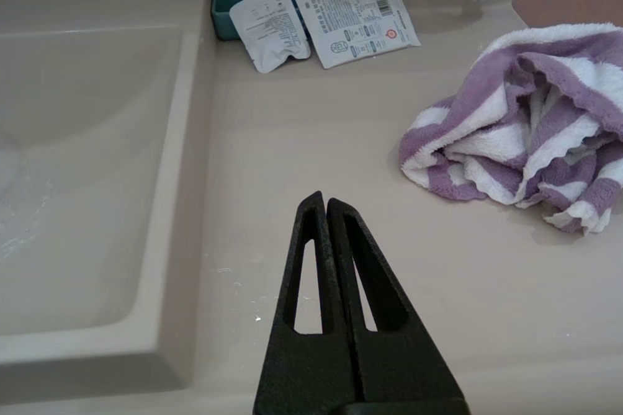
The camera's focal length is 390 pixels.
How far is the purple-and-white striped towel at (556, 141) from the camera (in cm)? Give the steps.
True size ≈ 13.3 cm
Edge pixels: (476, 60), (615, 200)
Size in the image = sqrt((615 - 476)^2 + (200 - 60)^2) = 197 px
Distance from the camera = focal length * true size / size in the image = 390 * 13.3 / 197 = 26.3 cm
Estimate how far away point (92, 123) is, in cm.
40.6
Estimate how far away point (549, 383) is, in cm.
22.3
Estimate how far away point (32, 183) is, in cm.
38.8
